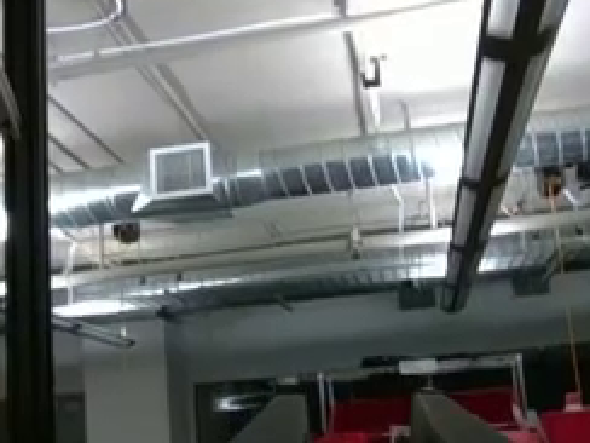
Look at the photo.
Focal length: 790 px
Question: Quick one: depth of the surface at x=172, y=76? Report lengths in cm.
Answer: ~365.0 centimeters

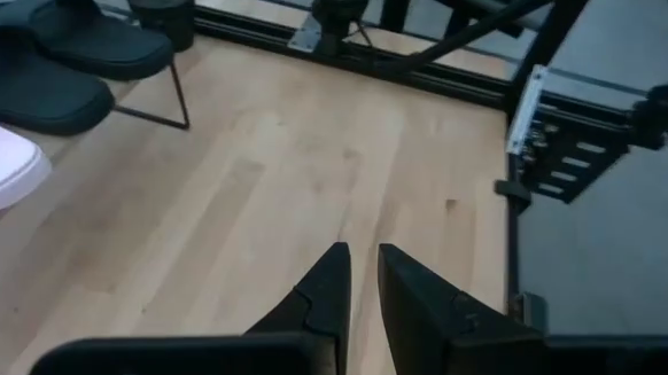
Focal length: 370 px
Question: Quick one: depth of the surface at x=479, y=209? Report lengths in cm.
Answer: ~56.6 centimeters

